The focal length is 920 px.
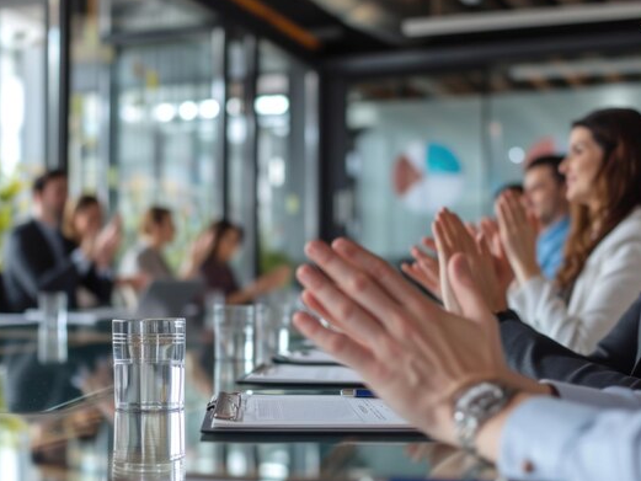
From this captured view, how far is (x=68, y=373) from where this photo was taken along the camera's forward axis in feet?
5.38

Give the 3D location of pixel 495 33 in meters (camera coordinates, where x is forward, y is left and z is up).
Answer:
(8.13, -1.53, 1.81)

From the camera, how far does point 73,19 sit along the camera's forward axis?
5.70m

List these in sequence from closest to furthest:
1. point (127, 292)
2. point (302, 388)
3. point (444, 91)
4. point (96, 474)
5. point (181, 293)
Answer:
point (96, 474)
point (302, 388)
point (181, 293)
point (127, 292)
point (444, 91)

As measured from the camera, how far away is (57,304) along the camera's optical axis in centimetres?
262

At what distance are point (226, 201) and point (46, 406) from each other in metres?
6.12

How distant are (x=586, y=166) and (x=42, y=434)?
201cm

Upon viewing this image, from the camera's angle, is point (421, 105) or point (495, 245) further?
point (421, 105)

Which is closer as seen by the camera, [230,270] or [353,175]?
[230,270]

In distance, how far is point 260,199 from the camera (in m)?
8.01

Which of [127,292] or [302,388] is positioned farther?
[127,292]

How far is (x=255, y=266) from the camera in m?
7.92

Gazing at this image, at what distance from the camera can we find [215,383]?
1.54 metres

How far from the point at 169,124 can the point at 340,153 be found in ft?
6.93

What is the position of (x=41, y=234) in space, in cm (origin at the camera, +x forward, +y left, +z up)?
(493, 150, 3)

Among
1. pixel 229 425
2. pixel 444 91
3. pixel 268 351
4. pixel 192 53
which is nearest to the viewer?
pixel 229 425

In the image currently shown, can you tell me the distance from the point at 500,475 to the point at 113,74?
6677 millimetres

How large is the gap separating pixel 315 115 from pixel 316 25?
1054 millimetres

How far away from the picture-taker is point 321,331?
872mm

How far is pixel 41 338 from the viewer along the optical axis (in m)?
2.41

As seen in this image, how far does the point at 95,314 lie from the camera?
3.50m

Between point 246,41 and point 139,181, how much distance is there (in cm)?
154

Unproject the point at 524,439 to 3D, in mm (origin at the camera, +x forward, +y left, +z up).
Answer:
(799, -176, -172)
